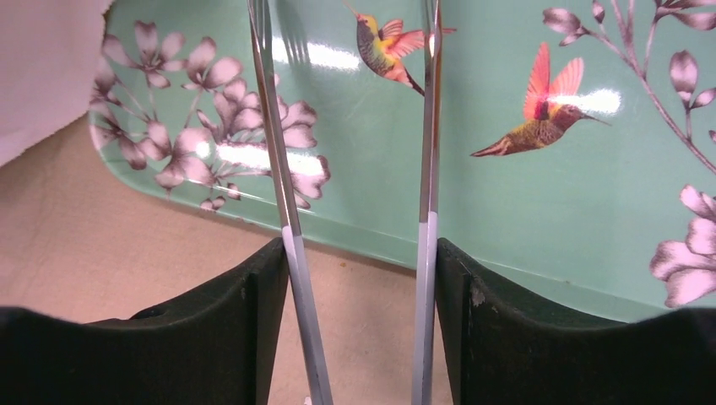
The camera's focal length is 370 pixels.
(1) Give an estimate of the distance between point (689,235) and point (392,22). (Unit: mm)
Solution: around 188 mm
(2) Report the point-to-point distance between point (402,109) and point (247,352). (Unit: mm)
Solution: around 144 mm
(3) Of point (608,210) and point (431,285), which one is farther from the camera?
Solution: point (608,210)
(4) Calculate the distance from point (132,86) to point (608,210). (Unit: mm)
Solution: around 271 mm
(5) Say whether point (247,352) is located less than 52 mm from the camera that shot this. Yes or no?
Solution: no
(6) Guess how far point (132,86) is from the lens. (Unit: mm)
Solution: around 210 mm
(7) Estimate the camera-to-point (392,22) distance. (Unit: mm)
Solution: around 195 mm
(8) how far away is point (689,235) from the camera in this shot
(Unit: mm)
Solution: around 182 mm
